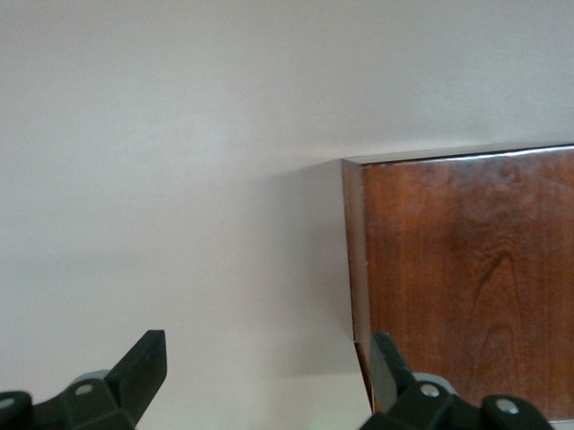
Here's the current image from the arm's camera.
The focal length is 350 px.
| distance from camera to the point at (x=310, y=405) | 68.8 centimetres |
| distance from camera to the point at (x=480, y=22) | 53.8 centimetres |
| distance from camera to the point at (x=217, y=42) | 56.2 centimetres |
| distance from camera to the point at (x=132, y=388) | 11.8 centimetres |
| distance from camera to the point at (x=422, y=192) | 38.3 centimetres |
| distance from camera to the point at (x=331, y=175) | 59.5 centimetres |
